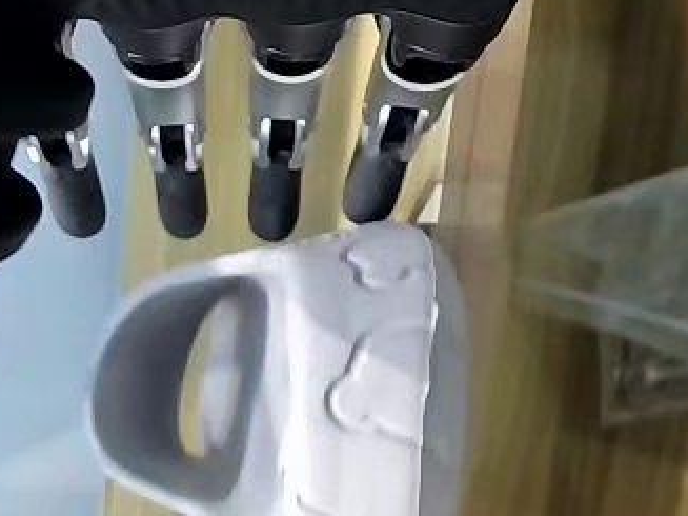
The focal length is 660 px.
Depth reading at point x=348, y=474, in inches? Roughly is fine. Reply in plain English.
It's roughly 5 inches from the lens.

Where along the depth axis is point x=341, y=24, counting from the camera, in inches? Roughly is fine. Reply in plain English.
It's 4 inches away.

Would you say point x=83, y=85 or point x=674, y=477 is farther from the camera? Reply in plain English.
It would be point x=674, y=477.

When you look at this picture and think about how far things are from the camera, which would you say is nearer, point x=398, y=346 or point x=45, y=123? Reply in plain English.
Point x=45, y=123 is nearer.

